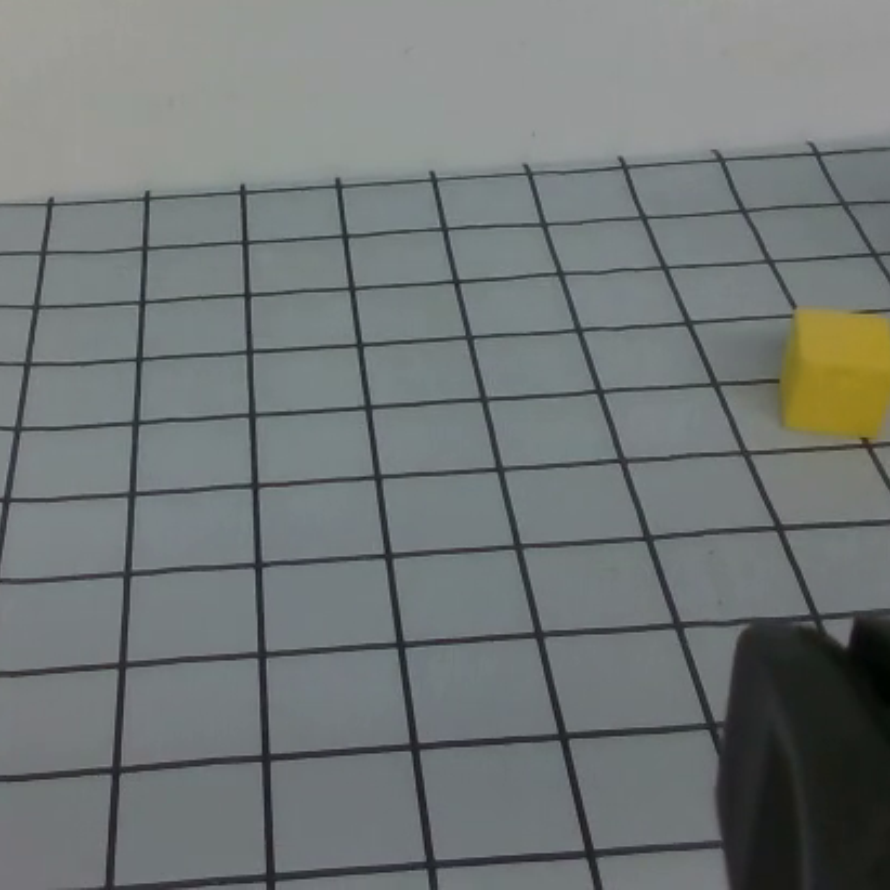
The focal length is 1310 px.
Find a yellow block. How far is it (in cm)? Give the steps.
Pixel: (839, 375)
Opposite edges: (834, 434), (846, 313)
Size in pixels = √((846 − 834)² + (434 − 313)²) = 122 px
True size ≈ 5.4 cm
Depth = focal length × true size ÷ size in pixels = 1310 × 5.4 ÷ 122 = 58.0 cm
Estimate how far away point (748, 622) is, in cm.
51.6
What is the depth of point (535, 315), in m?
0.672
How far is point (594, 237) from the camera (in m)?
0.725
